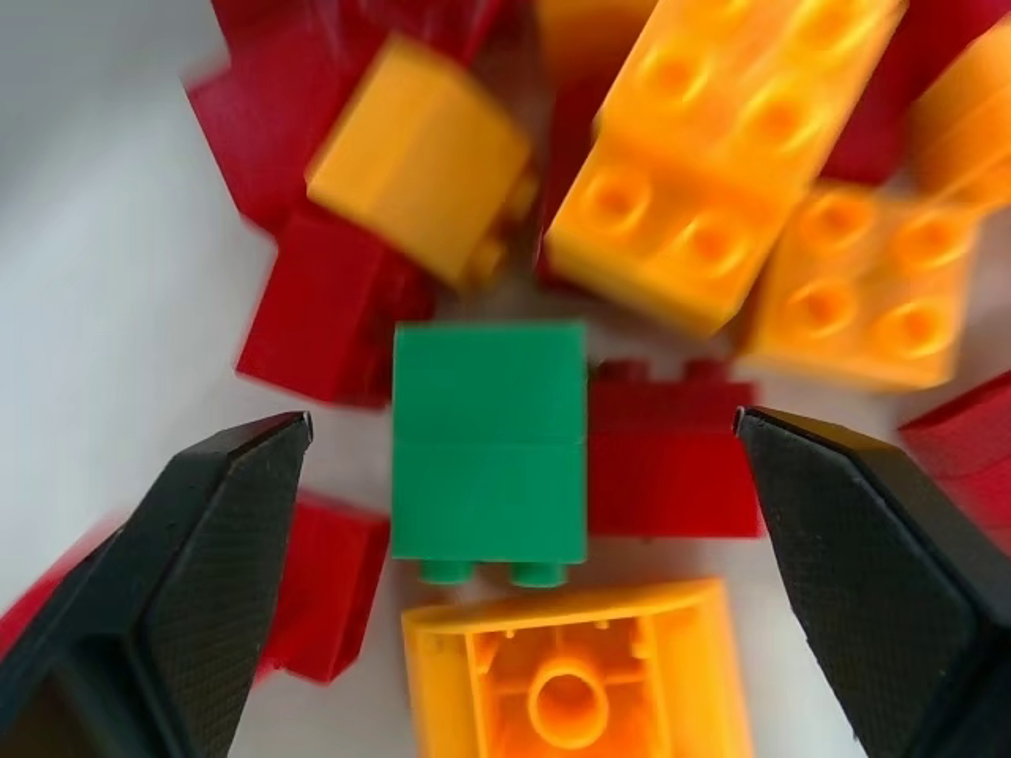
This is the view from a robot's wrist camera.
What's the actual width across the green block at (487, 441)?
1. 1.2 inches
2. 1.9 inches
1
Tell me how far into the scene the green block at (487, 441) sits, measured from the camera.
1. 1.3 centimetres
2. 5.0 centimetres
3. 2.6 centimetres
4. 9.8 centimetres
4
